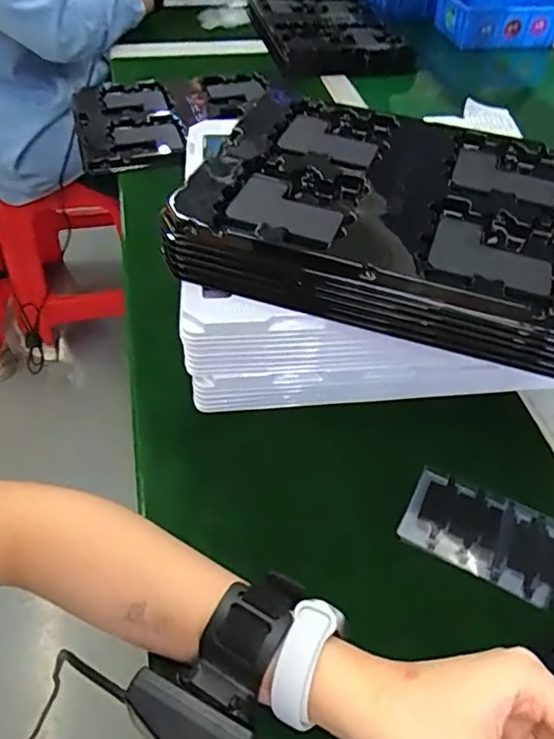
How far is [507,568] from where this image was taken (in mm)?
366

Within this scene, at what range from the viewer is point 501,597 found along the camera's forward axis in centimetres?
35.6

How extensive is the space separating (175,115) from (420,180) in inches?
17.63

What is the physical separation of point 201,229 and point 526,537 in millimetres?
302

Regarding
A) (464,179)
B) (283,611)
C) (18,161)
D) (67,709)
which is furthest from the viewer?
(18,161)

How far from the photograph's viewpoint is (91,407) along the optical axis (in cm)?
166.5

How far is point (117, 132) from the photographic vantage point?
744 mm

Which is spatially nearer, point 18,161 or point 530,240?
point 530,240

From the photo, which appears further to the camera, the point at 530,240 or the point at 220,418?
the point at 220,418

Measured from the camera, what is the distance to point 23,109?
100.5cm

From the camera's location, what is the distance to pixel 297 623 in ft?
0.923

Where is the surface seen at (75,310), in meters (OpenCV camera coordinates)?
(-0.485, -0.144, 1.391)

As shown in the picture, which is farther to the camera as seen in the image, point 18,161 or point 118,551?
point 18,161

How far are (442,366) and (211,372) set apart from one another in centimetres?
17.6

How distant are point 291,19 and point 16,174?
568 millimetres

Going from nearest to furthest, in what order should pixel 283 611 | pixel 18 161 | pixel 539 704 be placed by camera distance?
pixel 539 704, pixel 283 611, pixel 18 161

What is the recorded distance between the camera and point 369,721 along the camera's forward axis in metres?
0.255

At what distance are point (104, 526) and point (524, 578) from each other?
26.2 centimetres

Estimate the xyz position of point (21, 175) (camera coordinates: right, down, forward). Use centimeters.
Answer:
(-47.4, -36.0, 107.6)

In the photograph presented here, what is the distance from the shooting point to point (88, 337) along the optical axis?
5.200 feet

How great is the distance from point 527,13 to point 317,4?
0.373m

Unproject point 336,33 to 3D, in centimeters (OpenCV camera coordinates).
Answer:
(10.2, -56.9, 95.9)

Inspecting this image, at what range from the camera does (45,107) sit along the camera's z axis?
1.022 meters
